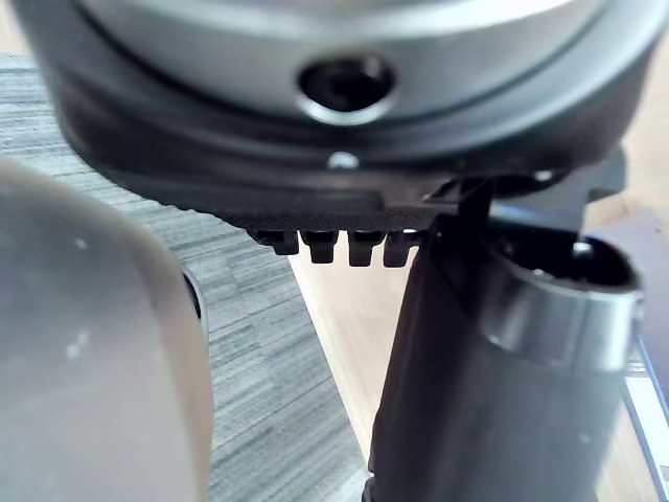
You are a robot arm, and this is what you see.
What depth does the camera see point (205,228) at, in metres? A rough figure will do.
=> 0.58m
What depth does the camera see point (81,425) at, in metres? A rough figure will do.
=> 0.10m
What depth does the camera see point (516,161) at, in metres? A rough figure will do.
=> 0.05m
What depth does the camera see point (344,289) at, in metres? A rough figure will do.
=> 0.63m
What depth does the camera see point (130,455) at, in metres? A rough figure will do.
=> 0.11m
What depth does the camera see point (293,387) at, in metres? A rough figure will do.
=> 0.60m
